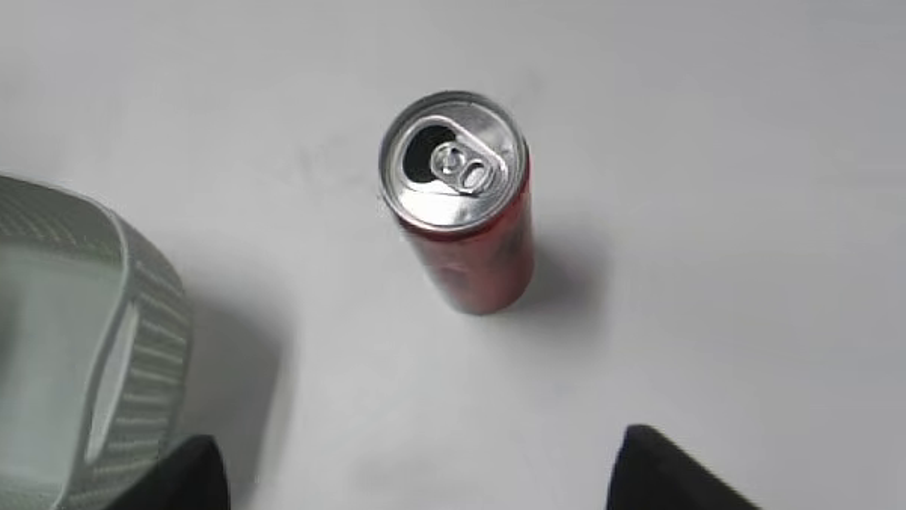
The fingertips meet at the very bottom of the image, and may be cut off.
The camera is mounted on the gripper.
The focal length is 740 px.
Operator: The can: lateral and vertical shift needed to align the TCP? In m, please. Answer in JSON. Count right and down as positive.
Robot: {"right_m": 0.016, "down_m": -0.020}
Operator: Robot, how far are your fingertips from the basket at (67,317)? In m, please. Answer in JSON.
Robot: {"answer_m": 0.379}
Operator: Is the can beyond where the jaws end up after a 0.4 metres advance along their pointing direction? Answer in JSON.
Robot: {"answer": false}
